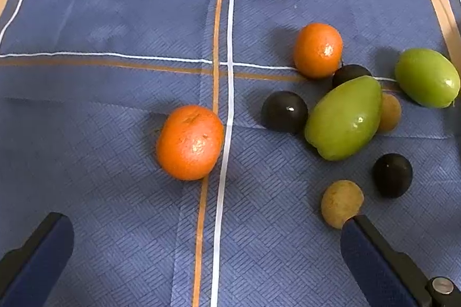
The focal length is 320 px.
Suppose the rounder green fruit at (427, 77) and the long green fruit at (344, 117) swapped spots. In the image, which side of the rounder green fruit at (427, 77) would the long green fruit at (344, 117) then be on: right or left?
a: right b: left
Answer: a
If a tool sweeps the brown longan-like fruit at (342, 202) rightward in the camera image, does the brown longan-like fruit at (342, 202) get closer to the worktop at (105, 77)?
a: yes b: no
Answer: b
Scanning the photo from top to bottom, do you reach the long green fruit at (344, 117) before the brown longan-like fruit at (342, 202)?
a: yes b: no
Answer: a
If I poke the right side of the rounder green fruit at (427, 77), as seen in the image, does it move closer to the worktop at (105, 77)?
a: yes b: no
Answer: a
